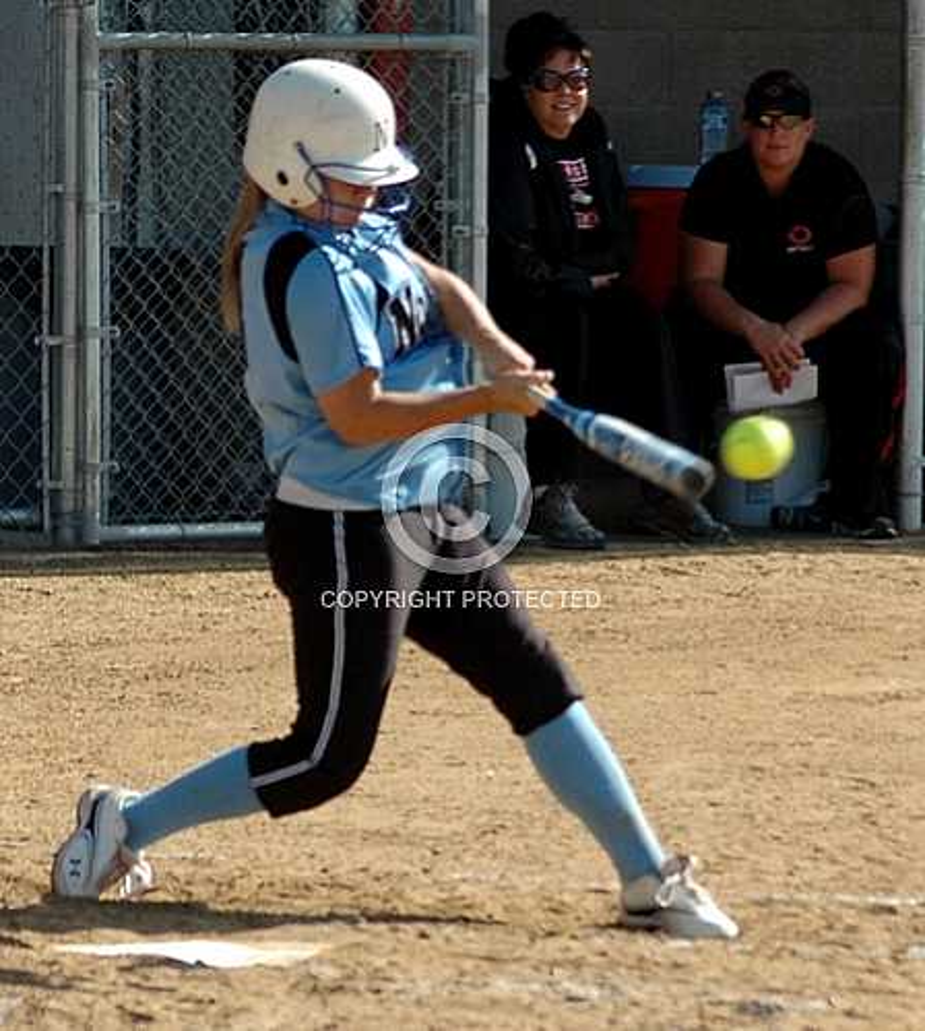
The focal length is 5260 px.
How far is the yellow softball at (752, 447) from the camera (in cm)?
1189.1
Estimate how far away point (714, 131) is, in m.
21.297
